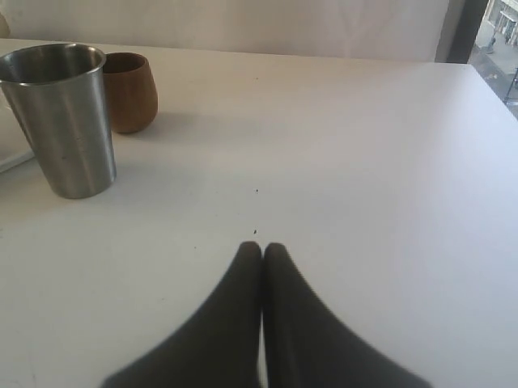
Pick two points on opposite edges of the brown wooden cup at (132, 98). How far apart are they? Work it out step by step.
Actual size ≈ 9.1 cm
Edge pixels: (125, 53), (137, 131)
Size in the image = sqrt((137 - 125)^2 + (131 - 53)^2) = 79 px
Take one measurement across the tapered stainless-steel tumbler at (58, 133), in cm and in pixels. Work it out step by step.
Actual size ≈ 13.4 cm
Edge pixels: (50, 44), (64, 196)
Size in the image = sqrt((64 - 50)^2 + (196 - 44)^2) = 153 px
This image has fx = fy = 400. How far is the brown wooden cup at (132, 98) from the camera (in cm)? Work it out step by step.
Depth = focal length * actual size / size in the image = 400 * 9.1 / 79 = 46.1 cm
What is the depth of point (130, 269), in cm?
30.1
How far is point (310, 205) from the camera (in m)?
0.366
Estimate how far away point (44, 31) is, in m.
0.726
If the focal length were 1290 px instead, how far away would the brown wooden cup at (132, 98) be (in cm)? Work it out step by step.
Depth = focal length * actual size / size in the image = 1290 * 9.1 / 79 = 148.6 cm
